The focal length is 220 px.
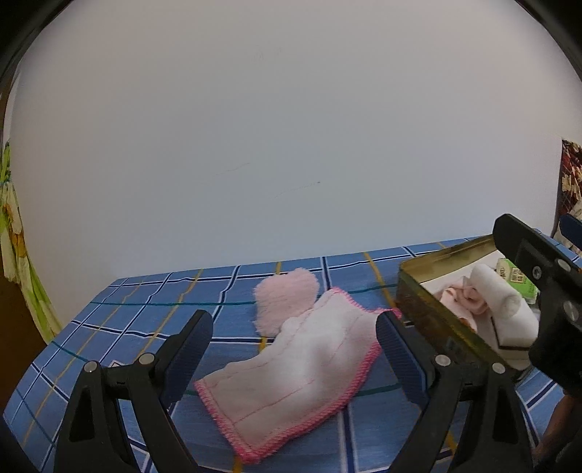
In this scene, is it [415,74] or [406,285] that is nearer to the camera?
[406,285]

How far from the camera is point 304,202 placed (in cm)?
38.6

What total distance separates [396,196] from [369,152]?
93mm

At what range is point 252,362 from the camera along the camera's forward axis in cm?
19.0

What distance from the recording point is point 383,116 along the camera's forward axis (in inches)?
12.38

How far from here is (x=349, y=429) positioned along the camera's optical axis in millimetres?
127

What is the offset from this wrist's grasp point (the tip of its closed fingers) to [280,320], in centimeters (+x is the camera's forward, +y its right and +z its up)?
(9.8, -1.3, -3.8)

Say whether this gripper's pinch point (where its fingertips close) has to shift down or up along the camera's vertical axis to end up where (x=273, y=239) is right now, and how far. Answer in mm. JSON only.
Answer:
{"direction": "up", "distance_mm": 53}

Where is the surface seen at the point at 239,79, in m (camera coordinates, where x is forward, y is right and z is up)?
(0.296, -0.091, 0.289)

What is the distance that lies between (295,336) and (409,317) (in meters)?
0.133

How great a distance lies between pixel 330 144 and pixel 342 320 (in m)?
0.272

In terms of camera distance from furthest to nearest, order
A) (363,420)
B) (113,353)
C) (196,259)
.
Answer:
(196,259) → (113,353) → (363,420)

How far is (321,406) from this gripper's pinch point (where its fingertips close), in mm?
92

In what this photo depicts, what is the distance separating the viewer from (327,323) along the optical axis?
22.5 centimetres

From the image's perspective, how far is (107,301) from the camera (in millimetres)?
354

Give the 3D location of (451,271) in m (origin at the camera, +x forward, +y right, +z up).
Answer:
(0.278, 0.234, -0.032)

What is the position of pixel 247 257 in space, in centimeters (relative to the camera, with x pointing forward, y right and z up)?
(43.3, -8.9, -1.5)

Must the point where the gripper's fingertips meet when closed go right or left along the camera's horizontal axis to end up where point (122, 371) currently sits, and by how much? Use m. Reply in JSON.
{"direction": "left", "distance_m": 0.062}

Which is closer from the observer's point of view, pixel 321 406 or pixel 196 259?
pixel 321 406

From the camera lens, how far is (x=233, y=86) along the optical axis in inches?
11.94

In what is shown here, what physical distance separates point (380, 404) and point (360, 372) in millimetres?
36

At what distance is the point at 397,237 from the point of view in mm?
403

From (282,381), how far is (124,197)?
0.481 meters

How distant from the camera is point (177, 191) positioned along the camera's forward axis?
38.4 centimetres

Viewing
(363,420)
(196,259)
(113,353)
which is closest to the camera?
(363,420)

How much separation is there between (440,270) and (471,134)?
303mm

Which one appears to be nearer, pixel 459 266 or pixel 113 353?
pixel 113 353
